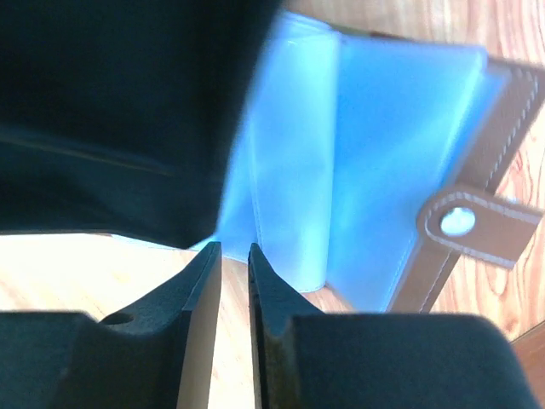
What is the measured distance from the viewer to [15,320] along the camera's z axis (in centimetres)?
3.2

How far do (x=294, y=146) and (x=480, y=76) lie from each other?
56 millimetres

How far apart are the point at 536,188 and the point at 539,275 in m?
0.06

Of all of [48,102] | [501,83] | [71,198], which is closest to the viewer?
[48,102]

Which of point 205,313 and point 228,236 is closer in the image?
point 205,313

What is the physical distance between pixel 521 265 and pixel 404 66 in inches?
6.72

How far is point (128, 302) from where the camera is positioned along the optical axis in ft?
0.57

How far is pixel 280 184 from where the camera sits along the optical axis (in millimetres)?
130

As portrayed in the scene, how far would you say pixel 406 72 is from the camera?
115 millimetres

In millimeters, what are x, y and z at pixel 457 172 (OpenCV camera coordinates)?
(55, -10, 113)

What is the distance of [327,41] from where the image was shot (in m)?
0.11

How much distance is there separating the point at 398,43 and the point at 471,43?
6.8cm

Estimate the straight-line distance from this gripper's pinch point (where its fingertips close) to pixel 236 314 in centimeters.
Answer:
5.8

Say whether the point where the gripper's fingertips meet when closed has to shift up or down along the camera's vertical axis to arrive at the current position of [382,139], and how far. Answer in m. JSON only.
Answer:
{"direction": "up", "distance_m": 0.040}

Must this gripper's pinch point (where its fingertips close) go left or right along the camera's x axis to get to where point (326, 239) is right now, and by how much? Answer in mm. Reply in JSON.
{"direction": "right", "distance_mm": 37}

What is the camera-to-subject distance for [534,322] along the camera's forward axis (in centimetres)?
24.8

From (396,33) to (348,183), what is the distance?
6.9 centimetres

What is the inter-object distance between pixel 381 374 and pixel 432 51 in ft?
0.35

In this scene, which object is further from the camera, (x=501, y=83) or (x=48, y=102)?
(x=501, y=83)

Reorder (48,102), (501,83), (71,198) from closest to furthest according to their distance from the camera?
(48,102) < (71,198) < (501,83)

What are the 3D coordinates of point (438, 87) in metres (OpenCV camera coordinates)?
(0.049, -0.034, 0.111)

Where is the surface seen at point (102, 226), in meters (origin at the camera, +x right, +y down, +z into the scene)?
(-0.037, 0.005, 0.078)

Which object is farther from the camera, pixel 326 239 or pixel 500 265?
pixel 326 239

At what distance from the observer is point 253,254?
12.7 cm

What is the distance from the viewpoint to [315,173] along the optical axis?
130 mm

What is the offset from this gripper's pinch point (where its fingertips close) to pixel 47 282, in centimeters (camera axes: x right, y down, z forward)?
(-8.6, 1.7, 1.1)

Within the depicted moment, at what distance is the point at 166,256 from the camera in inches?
6.64
